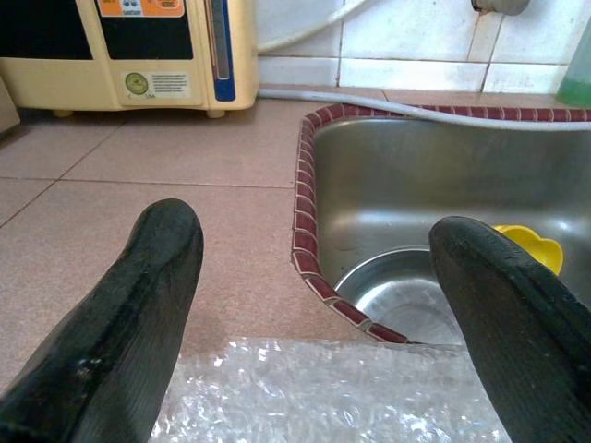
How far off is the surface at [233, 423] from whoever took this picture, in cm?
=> 11.4 centimetres.
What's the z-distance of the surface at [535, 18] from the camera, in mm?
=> 446 millimetres.
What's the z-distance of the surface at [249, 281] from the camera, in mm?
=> 197 millimetres.
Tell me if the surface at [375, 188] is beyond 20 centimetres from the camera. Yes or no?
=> Yes.
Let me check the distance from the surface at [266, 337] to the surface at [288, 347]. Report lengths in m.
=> 0.037 metres.
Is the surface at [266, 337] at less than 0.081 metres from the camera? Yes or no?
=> No.
